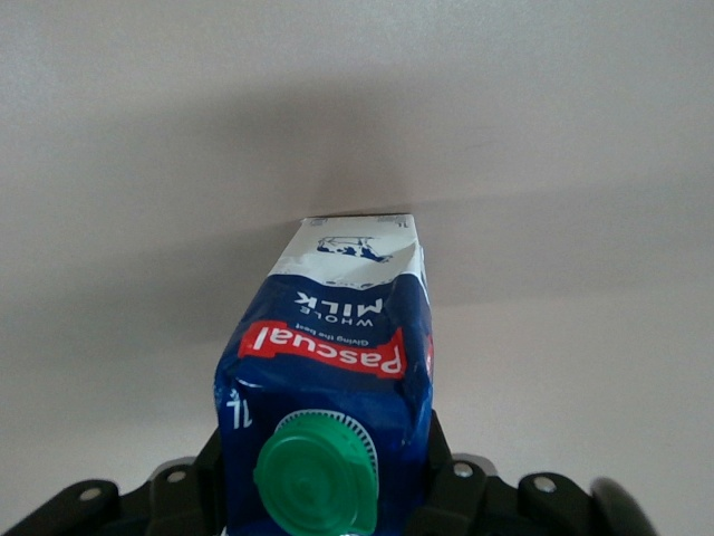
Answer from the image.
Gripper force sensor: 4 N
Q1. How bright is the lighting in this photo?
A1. Fairly dim, with soft shadows

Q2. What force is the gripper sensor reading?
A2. 4 N

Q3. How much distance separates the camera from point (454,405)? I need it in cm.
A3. Approximately 36.0 centimeters

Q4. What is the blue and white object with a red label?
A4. A carton of whole milk

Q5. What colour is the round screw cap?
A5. The cap is green.

